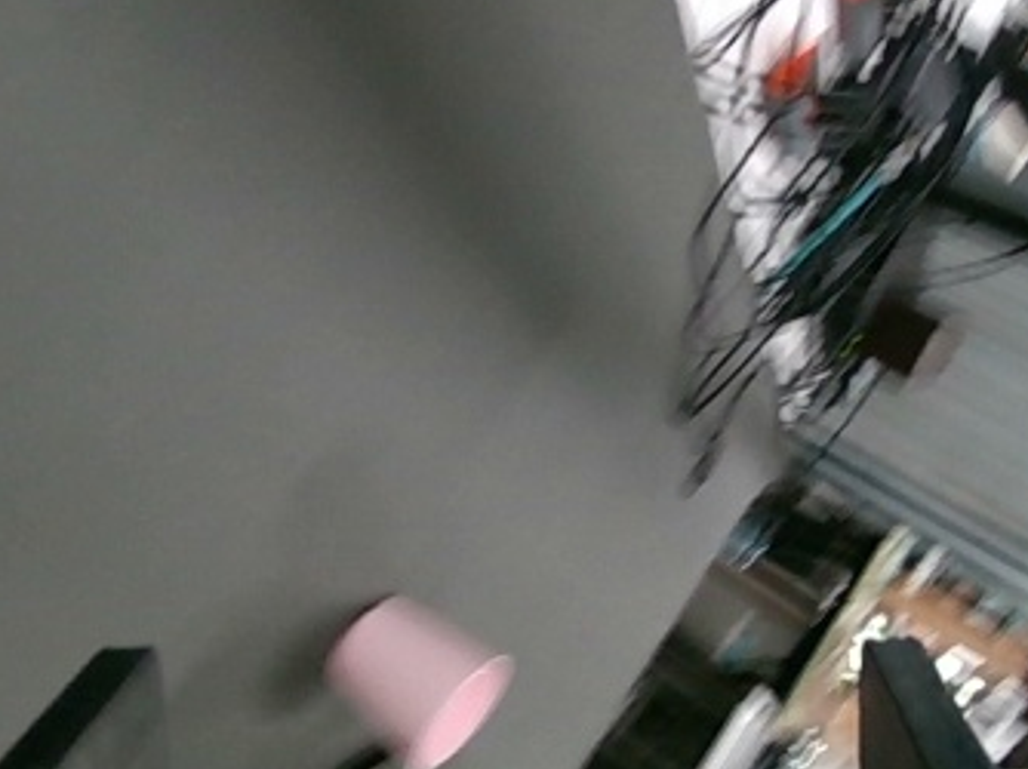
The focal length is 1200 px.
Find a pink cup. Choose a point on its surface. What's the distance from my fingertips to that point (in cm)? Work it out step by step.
Where the fingertips would meet: at (517, 718), depth ≈ 16.4 cm
Pink cup: at (407, 669), depth ≈ 71.0 cm
Ahead = object depth - fingertip depth = 71.0 - 16.4 = 54.6 cm
Right of the fingertips ≈ -10.0 cm
Down from the fingertips ≈ 17.7 cm
Distance = sqrt(ahead^2 + right^2 + down^2) = sqrt(54.6^2 + (-10.0)^2 + 17.7^2) = 58.3 cm
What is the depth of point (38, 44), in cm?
37.6
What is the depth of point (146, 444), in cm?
50.3
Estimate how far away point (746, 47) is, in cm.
83.5
